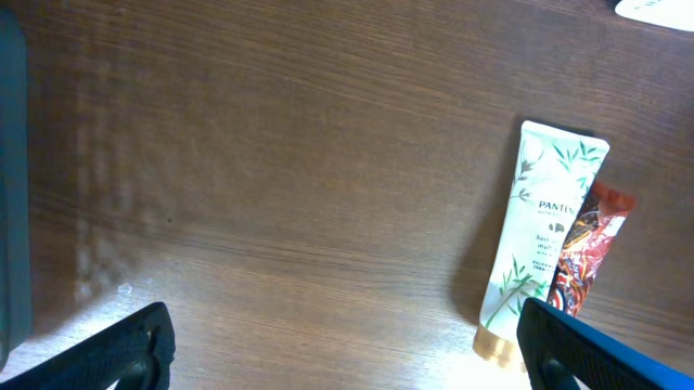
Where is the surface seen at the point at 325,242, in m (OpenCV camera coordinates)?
(-0.022, 0.044, 0.333)

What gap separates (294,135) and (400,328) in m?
0.215

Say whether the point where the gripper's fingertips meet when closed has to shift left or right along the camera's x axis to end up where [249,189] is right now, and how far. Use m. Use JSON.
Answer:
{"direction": "left", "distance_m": 0.089}

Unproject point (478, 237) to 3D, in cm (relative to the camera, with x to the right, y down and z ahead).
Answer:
(12.3, 4.0, 33.3)

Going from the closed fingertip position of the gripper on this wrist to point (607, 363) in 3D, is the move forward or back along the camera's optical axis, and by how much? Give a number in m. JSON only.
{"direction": "back", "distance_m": 0.030}

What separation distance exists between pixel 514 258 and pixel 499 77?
0.159 m

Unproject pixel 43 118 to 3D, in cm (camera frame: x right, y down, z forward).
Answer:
(-27.0, -6.9, 30.8)

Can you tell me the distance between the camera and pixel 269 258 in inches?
13.23

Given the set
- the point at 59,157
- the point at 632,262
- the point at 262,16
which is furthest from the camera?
the point at 632,262

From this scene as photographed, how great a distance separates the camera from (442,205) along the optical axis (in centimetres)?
32.6

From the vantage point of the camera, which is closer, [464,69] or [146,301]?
[464,69]

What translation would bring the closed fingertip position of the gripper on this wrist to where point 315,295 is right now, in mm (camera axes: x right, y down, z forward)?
(-32, 63, 249)

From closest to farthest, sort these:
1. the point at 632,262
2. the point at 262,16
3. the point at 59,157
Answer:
the point at 262,16 < the point at 59,157 < the point at 632,262

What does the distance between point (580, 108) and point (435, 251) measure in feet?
0.594

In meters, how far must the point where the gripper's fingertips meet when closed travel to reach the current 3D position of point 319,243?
0.240

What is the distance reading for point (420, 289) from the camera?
1.126ft

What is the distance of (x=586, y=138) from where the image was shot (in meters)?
0.303

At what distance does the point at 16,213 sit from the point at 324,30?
12.54 inches

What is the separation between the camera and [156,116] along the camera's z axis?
0.309 metres

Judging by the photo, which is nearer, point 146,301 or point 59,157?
point 59,157

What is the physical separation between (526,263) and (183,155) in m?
0.318

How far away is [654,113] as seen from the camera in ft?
1.016

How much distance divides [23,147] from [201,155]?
157 millimetres

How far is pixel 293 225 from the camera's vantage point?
0.329m

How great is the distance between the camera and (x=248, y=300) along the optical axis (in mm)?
345

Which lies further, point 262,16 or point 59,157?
point 59,157

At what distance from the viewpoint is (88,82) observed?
30.2cm
